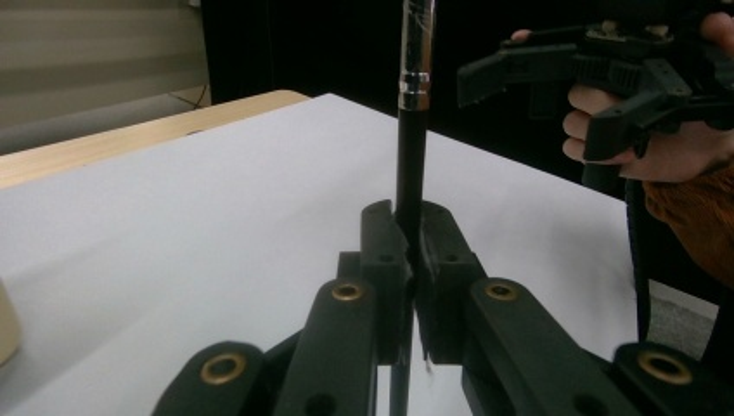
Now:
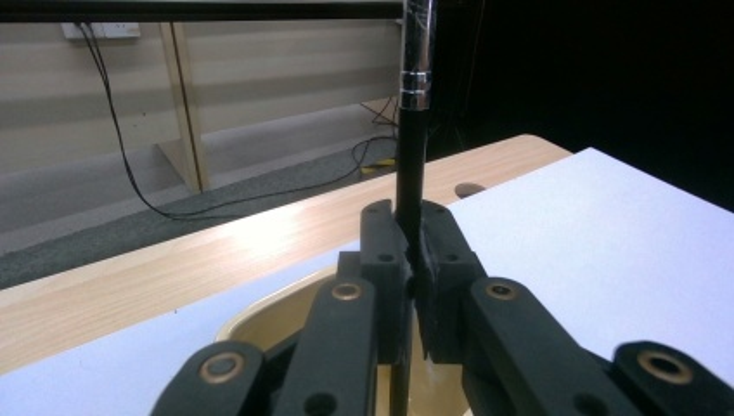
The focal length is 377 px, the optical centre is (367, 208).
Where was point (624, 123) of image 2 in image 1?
[396, 84]
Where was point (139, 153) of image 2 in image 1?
out of view
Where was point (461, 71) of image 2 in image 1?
[261, 51]
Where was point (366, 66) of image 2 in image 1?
[165, 53]
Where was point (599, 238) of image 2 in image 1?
[303, 154]
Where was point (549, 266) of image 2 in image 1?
[244, 178]
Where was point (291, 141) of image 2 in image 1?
hidden
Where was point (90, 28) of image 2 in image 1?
out of view
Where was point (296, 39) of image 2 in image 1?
[62, 21]
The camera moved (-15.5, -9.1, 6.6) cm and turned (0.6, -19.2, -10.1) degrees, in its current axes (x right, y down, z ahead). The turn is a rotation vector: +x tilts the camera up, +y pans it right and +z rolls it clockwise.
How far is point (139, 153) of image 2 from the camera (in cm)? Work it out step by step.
Same point in image 1: out of view, so can't triangulate
Depth by eye ~ 142.7 cm
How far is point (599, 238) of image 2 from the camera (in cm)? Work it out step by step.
Same point in image 1: (303, 154)
Lens distortion: small
With the camera's turn undone = (303, 154) rotated by (-0.6, 19.2, 10.1) degrees = (440, 159)
Disparity in x = 440 - 599 = -159 px
Pixels from centre = 440 - 367 = 73 px
Depth = (focal length * move right - pixels from centre * move ahead) / disparity = (377 * (-15.5) - 73 * 6.6) / (-159) = (-5843.5 - 481.8) / (-159) = -6325.3 / (-159) = 39.8 cm
